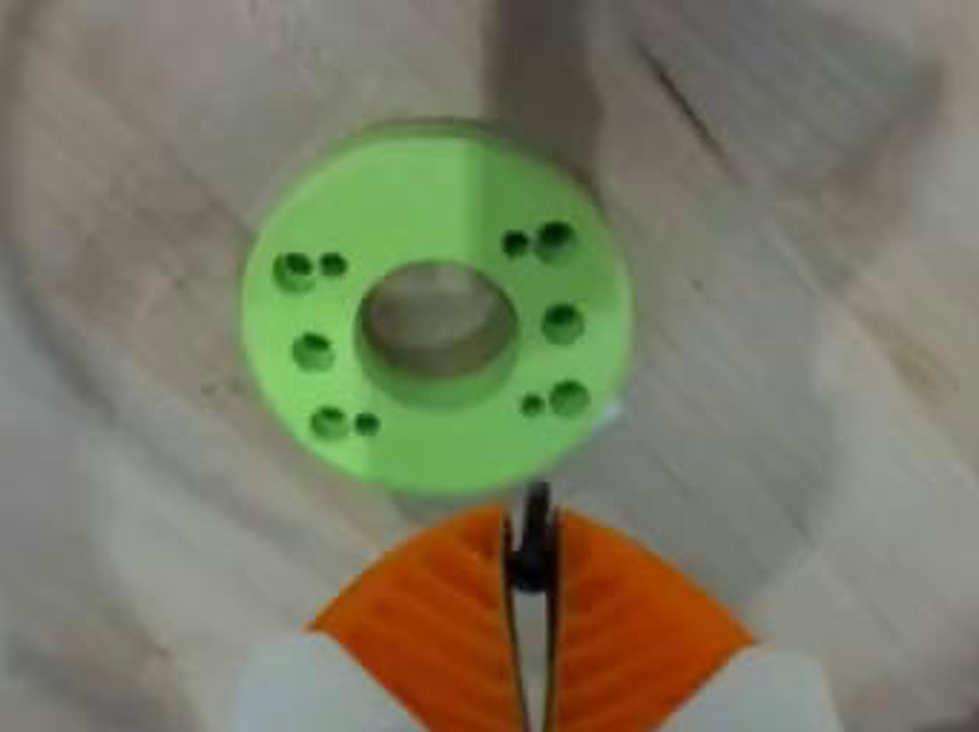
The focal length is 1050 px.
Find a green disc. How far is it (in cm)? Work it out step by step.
Pixel: (426, 196)
Edge pixels: (242, 310), (630, 310)
Apparent span = 630 − 242 = 388 px
Actual span ≈ 8.7 cm
Distance from the camera = focal length × actual span ÷ apparent span = 1050 × 8.7 ÷ 388 = 23.5 cm
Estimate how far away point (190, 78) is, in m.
0.224
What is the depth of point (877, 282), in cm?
25.8
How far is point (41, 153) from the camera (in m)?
0.232
